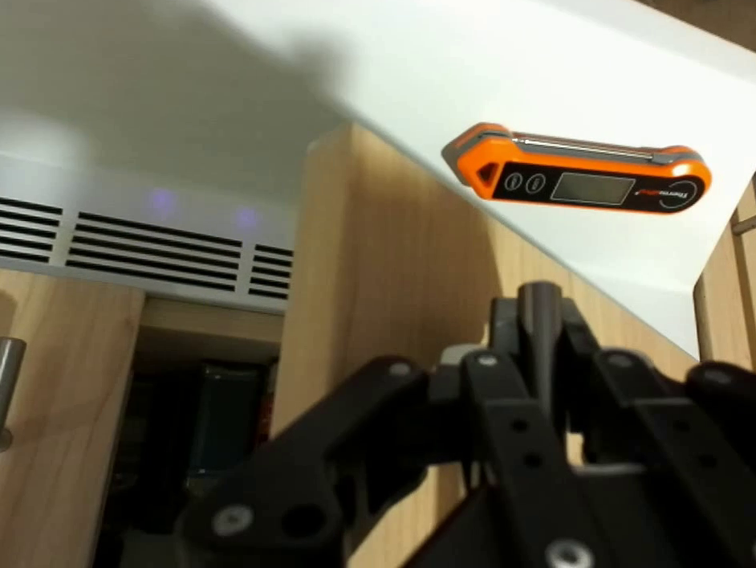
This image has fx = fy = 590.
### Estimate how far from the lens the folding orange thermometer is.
31.9 cm

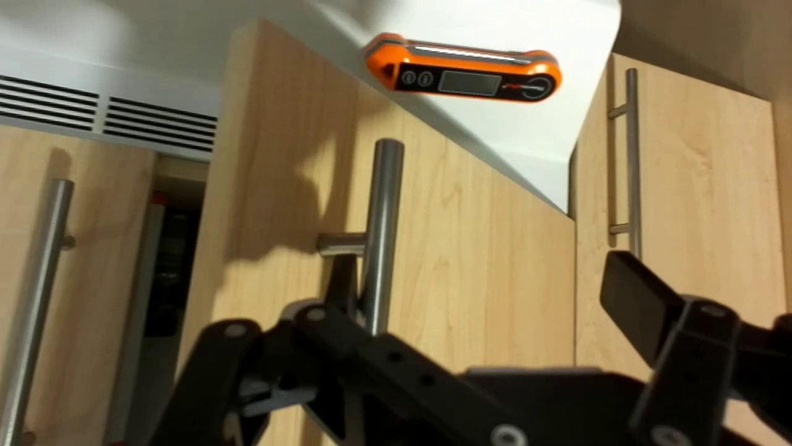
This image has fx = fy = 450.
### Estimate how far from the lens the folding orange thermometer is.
34.1 cm

